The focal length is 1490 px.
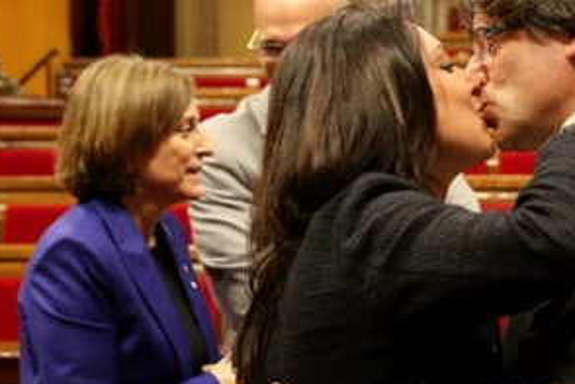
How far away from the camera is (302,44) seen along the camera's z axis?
130 centimetres

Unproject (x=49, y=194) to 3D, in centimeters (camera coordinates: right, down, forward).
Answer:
(-74, 1, 472)

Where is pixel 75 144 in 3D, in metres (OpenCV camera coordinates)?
(-0.28, -0.06, 2.01)

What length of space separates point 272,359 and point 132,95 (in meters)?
0.84

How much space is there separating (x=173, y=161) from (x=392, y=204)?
0.91 meters

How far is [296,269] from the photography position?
3.94ft

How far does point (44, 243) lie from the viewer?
1.94 metres

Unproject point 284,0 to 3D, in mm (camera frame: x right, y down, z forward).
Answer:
(-4, -280, 2224)

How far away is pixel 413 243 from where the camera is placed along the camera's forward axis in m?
1.08

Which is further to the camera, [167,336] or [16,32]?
[16,32]

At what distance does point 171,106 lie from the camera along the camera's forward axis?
200cm

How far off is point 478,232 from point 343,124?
229 millimetres

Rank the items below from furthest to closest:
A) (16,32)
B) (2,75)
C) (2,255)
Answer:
(16,32) > (2,75) > (2,255)

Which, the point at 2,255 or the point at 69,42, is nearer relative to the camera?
the point at 2,255

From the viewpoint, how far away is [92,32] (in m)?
10.2

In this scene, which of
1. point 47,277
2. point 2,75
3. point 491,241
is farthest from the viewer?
point 2,75

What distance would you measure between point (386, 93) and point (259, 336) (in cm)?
24

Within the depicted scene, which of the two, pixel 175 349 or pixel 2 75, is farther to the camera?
pixel 2 75

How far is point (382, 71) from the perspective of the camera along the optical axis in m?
1.25

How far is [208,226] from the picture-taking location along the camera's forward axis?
7.05ft

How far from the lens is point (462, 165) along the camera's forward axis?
133 cm

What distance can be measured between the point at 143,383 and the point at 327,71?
2.59 feet

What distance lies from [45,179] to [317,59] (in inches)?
140
